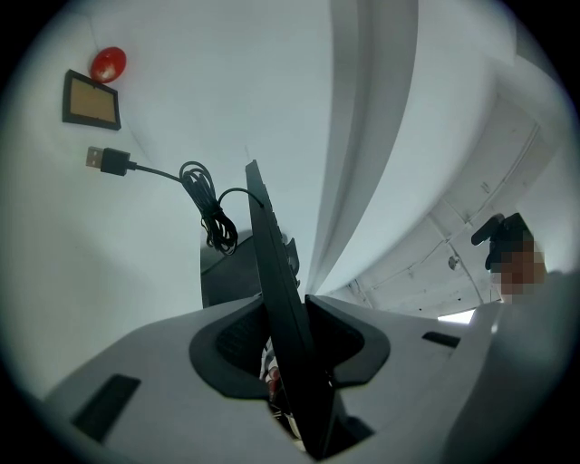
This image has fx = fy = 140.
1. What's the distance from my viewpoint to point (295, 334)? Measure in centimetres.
8.1 cm
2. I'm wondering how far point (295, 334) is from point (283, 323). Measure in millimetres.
12 mm
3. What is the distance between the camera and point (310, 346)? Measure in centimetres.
7.4 cm
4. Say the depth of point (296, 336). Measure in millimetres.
80 mm
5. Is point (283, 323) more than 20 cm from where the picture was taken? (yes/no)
No
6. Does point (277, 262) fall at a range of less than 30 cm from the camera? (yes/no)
Yes
